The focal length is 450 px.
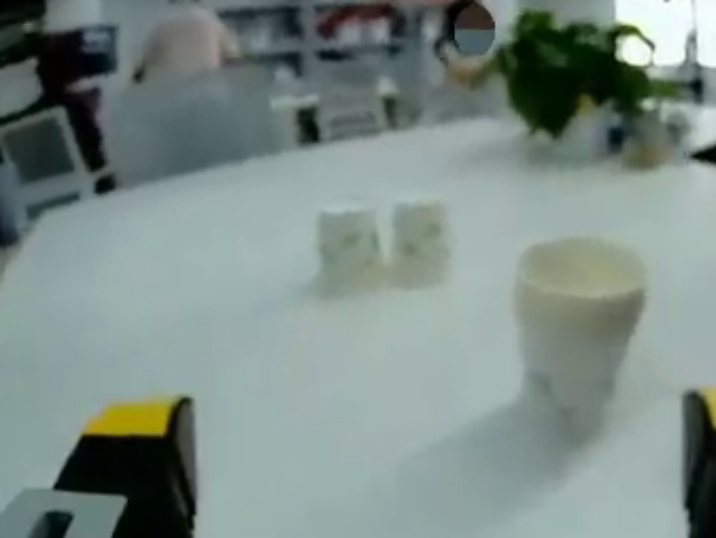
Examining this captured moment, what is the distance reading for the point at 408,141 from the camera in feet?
3.744

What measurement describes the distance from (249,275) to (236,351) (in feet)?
0.488

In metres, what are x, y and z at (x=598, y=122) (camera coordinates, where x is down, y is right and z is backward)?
(-0.268, 0.447, -0.729)

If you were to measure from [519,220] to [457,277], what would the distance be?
0.175 metres

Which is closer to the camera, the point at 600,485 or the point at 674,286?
the point at 600,485

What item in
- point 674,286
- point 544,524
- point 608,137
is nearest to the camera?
point 544,524

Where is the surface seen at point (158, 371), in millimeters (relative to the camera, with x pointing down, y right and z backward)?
(90, -171, -353)

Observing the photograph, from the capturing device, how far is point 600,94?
2.279ft

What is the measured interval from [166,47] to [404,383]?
2.420 meters

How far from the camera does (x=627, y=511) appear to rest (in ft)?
0.589

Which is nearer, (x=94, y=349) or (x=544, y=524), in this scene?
(x=544, y=524)

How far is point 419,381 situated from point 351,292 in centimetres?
14.9

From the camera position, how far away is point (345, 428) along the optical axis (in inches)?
11.02

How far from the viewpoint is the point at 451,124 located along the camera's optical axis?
133.7 centimetres

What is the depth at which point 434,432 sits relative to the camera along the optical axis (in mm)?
266

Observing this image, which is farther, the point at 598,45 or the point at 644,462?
the point at 598,45

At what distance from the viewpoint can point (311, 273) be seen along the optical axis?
49.2 cm

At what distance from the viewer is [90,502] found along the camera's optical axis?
0.223 metres

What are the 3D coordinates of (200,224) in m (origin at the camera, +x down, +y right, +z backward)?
(-0.065, -0.255, -0.697)

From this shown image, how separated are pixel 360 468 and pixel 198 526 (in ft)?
0.333

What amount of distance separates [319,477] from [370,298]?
0.682ft

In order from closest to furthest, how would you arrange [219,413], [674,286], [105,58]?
[219,413]
[674,286]
[105,58]

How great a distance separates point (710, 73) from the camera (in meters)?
3.901
